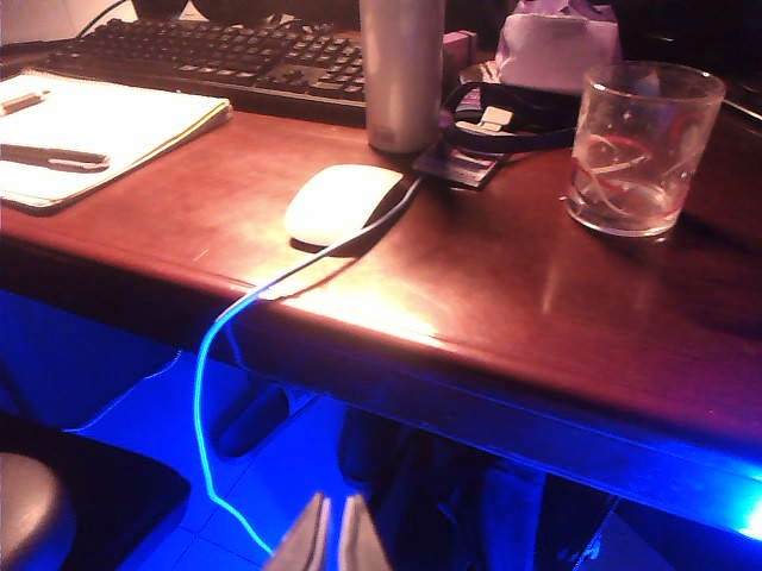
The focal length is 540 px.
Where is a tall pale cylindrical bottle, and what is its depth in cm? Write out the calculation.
Position in the image: (404, 70)
Endpoints: (364, 77), (442, 77)
Size in pixels = 442 − 364 = 78 px
Physical size ≈ 6.4 cm
Distance from the camera = focal length × physical size ÷ size in pixels = 540 × 6.4 ÷ 78 = 44.3 cm
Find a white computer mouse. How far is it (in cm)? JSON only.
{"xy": [345, 206], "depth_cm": 37.0}
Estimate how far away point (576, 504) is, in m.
0.658
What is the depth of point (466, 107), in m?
0.533
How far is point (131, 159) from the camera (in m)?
0.450
